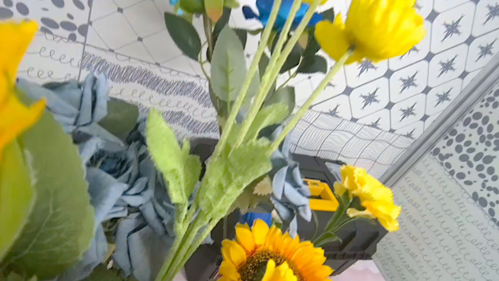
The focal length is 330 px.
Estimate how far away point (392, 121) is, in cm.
77.4
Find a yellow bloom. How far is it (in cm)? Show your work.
Location: (383, 28)
Edges: (351, 2), (403, 53)
Size in the image = sqrt((403 - 351)**2 + (53 - 2)**2) = 73 px
True size ~ 4.0 cm
Distance from the camera = focal length * true size / size in the image = 330 * 4.0 / 73 = 18.1 cm
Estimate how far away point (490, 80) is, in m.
0.738
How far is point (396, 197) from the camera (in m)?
0.924
